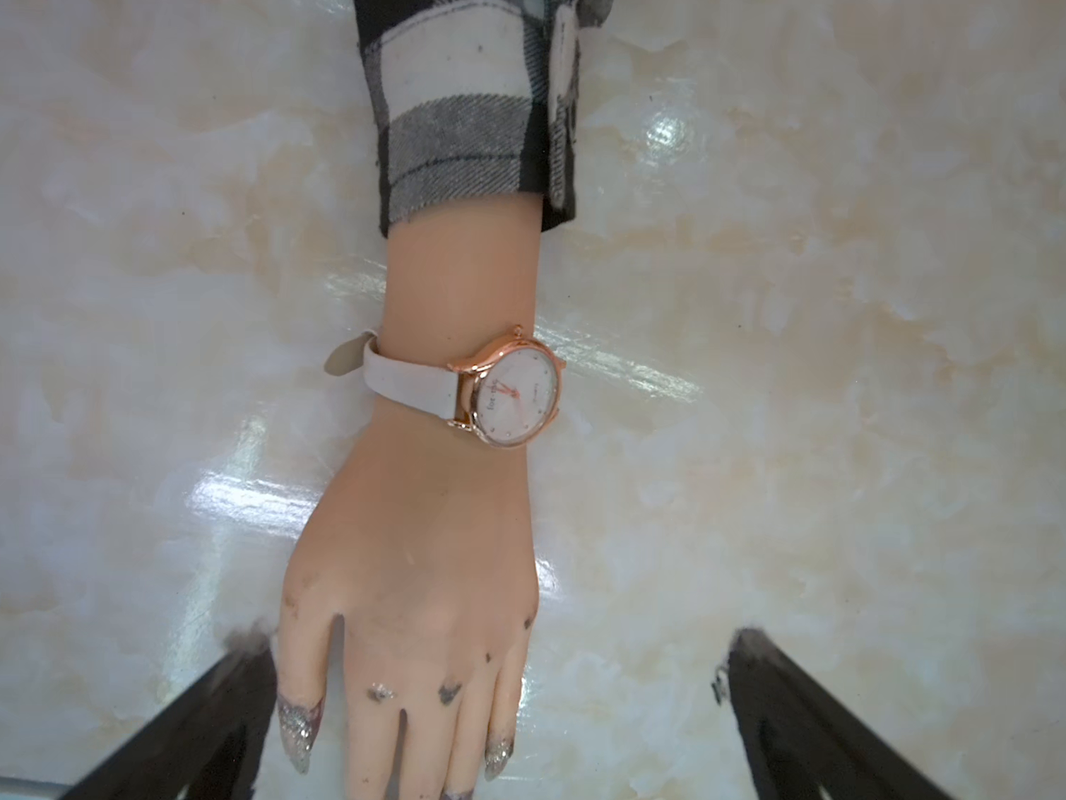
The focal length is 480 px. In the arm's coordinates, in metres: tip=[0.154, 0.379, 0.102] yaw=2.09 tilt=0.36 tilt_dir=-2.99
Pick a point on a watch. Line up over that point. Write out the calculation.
Watch: pixel (516, 395)
Going straight down, the gripper lands at: (471, 557)
Gap right in the image ≈ 0.011 m
Gap up in the image ≈ 0.048 m
Image right, in the arm's axes = (cos(yaw), sin(yaw)) = (cos(2.09), sin(2.09)) = (-0.496, 0.868)
Image up, in the arm's axes = (-sin(yaw), cos(yaw)) = (-0.868, -0.496)
Move = gap right · image right + gap up · image up = 0.011 · (-0.496, 0.868) + 0.048 · (-0.868, -0.496) = (-0.047, -0.014) m
New position = tip + move = (0.154, 0.379) + (-0.047, -0.014) = (0.107, 0.365) m
Distance to move = √((-0.047)² + (-0.014)²) = 0.049 m
Lined up to begin with (within 0.02 m)? 0.049 ≥ 0.02, so no
